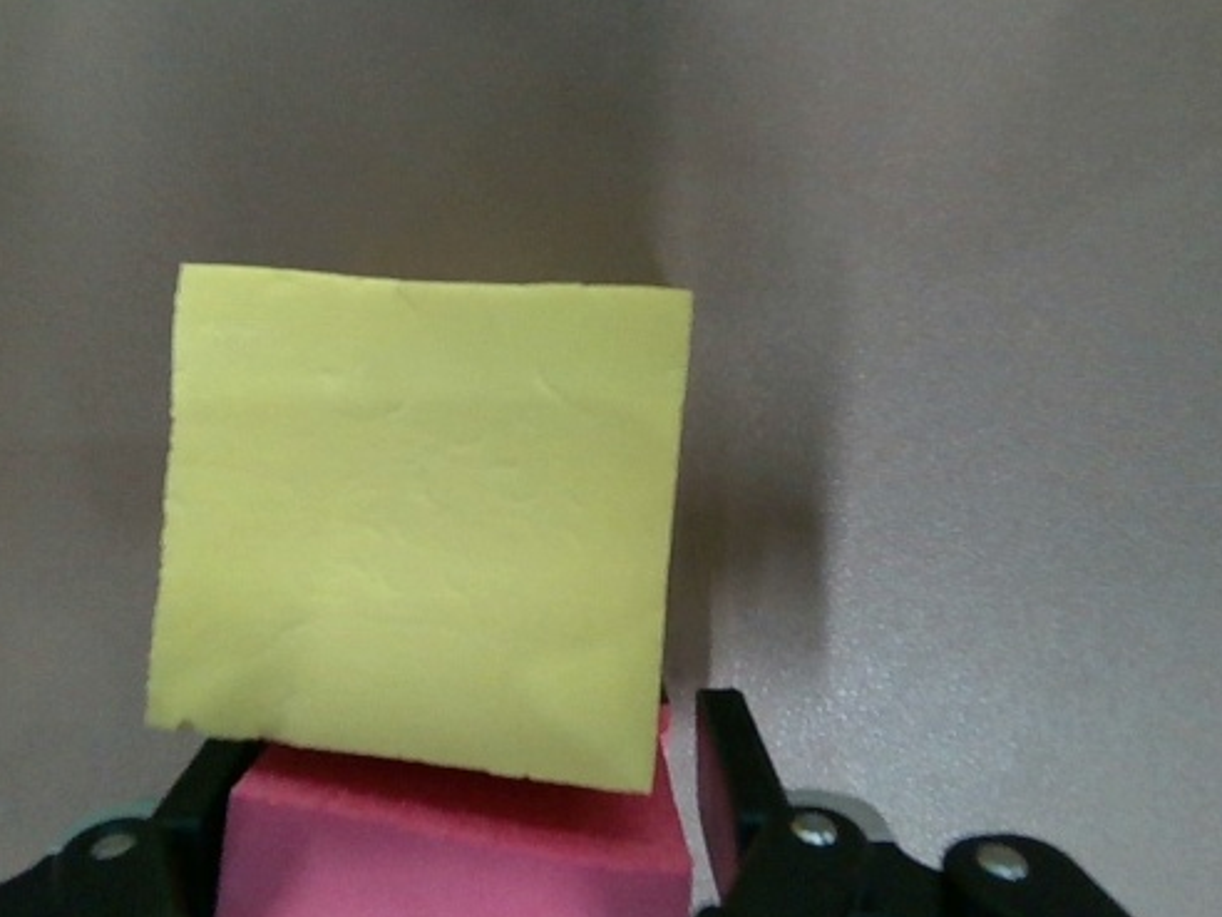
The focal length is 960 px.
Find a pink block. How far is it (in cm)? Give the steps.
Pixel: (363, 861)
Opposite edges: (224, 856), (686, 856)
Span in pixels = 686 - 224 = 462 px
Actual span ≈ 5.7 cm
Distance = focal length × actual span / span in pixels = 960 × 5.7 / 462 = 11.8 cm
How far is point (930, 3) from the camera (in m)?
0.169
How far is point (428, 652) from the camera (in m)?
0.114
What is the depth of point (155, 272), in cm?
18.1
